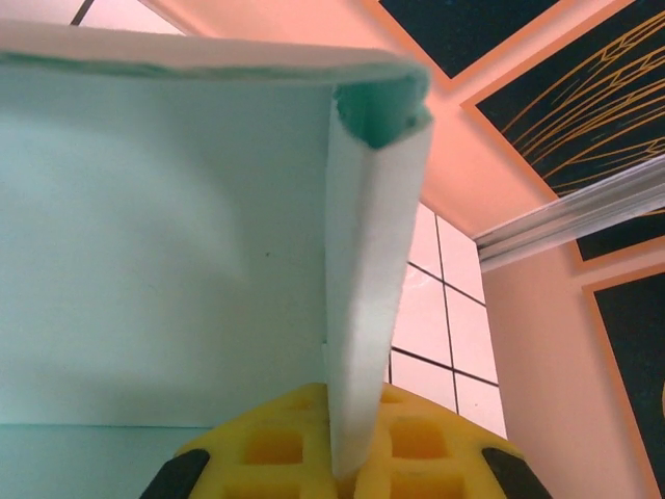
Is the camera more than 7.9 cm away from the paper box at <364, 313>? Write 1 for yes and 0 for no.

0

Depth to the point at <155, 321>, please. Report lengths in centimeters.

12.9 cm

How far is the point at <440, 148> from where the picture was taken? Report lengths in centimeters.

46.5 cm

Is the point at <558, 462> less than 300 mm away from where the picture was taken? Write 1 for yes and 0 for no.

0

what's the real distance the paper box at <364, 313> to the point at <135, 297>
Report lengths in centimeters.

9.6 cm

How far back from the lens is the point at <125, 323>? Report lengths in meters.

0.129 m

